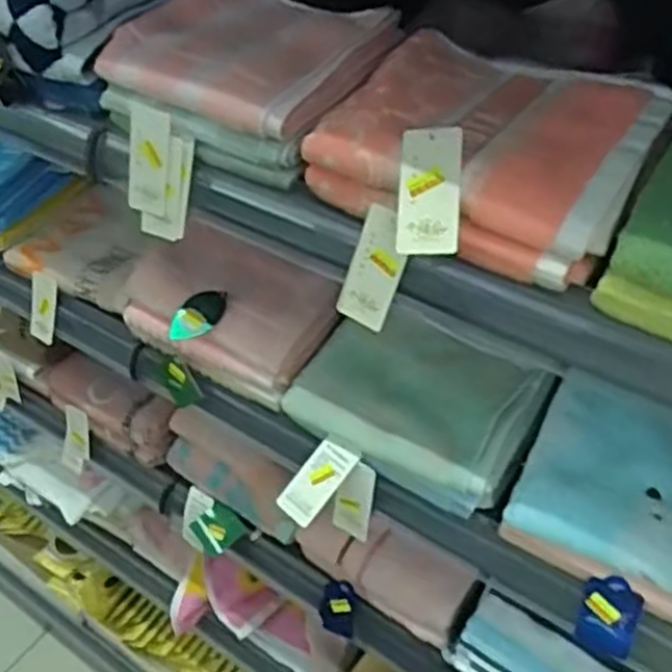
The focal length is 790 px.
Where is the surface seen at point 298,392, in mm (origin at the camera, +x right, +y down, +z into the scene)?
(-35, 50, 691)

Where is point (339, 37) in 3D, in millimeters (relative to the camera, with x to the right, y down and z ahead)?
(1, -219, 579)

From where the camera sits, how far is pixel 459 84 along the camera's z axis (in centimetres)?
56.3

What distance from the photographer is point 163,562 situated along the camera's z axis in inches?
47.79

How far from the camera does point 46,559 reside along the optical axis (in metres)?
1.53

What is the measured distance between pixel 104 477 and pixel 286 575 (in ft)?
1.32

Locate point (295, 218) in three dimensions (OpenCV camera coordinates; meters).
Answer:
(-0.030, -0.084, 0.561)

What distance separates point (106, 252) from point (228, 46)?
13.39 inches

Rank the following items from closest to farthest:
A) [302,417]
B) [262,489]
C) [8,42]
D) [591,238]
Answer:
1. [591,238]
2. [8,42]
3. [302,417]
4. [262,489]

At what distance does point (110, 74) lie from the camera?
58.9 centimetres

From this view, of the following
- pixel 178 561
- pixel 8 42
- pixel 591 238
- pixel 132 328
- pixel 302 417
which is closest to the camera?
pixel 591 238

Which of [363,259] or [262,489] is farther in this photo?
[262,489]

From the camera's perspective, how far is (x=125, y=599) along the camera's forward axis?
1.41m

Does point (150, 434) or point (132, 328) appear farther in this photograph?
point (150, 434)

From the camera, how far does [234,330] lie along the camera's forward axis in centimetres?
72.0

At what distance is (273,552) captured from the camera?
91.1cm

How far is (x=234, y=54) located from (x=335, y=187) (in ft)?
0.43

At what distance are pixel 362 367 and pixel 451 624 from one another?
27.9cm

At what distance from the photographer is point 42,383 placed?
1022 millimetres

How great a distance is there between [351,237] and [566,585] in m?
0.31

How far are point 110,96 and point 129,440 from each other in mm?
493

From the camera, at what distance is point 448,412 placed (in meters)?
0.69

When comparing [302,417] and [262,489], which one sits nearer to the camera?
[302,417]
